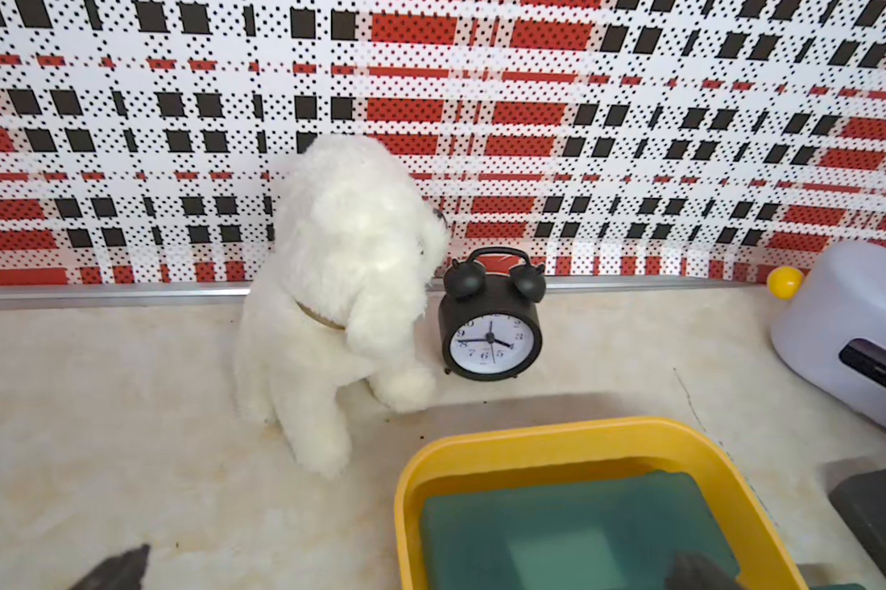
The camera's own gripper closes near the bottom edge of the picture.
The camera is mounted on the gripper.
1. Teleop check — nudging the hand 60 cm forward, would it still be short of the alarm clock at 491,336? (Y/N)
N
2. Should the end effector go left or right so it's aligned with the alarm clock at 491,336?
right
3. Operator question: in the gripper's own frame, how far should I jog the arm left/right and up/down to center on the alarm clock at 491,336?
right by 7.9 cm, down by 16.8 cm
